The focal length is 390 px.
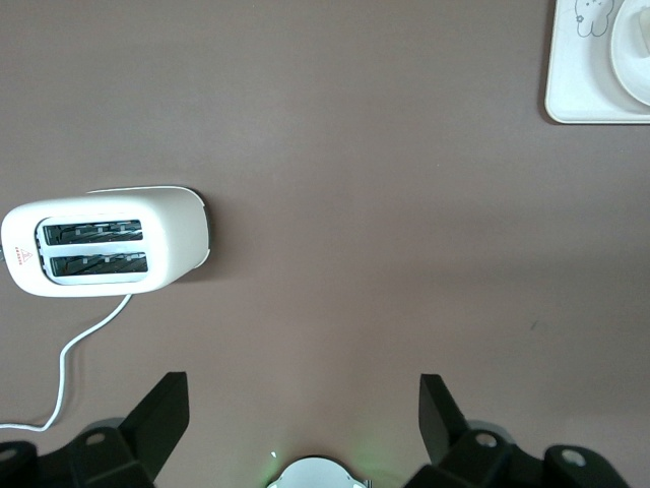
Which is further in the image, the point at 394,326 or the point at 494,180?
the point at 394,326

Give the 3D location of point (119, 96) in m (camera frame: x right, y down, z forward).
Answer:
(-0.326, -0.238, 0.610)

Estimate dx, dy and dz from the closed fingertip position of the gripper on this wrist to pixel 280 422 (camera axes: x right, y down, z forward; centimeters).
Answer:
(-7.7, 25.7, 55.7)

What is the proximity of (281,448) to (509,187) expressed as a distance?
0.611 metres

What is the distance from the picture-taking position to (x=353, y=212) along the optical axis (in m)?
0.635

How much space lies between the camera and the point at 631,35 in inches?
22.07

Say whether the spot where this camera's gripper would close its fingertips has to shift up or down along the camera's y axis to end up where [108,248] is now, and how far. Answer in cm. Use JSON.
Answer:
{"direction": "up", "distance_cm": 6.2}

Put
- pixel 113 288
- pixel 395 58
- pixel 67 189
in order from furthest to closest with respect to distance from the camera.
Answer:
pixel 67 189 → pixel 395 58 → pixel 113 288

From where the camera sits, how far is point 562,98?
58.1 centimetres

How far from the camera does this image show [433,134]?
1.984 feet

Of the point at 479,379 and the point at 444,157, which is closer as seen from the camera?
the point at 444,157

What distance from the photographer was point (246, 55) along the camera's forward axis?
59.1 cm

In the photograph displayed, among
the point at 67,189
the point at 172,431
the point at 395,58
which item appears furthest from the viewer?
the point at 67,189

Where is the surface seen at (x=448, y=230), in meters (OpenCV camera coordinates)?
(0.194, -0.029, 0.635)

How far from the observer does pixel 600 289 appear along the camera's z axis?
64.6 cm

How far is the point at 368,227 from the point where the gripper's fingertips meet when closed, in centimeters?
49.1

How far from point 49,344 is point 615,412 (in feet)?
3.348

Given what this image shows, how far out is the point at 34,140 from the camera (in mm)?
630

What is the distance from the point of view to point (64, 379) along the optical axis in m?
0.717

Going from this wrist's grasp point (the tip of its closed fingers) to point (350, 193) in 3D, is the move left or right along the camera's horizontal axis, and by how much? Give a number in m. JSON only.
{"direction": "right", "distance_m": 0.046}

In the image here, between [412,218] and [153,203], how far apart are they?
38.2 centimetres

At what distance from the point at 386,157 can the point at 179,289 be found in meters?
0.411

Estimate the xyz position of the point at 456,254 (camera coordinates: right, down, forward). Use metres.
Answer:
(0.210, 0.010, 0.643)

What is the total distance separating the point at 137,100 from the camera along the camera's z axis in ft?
2.003

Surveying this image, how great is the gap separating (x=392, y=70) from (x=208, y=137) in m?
0.301

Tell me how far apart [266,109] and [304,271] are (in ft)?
0.869
